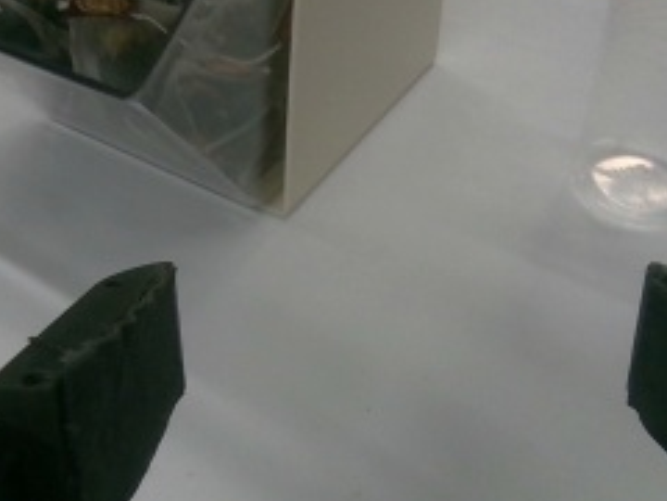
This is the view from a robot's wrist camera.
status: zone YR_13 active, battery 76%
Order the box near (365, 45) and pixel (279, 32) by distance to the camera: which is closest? pixel (279, 32)
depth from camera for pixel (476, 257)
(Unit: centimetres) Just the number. 20.9
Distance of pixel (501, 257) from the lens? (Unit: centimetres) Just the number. 20.8
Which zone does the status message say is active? The active zone is YR_13.
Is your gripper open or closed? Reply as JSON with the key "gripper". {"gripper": "open"}
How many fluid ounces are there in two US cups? There are 16 US fluid ounces in two US cups.
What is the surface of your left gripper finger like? It is dark and rough, with a ragged, worn-looking edge.
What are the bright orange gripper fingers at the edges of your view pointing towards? The gripper fingers are dark, not orange.
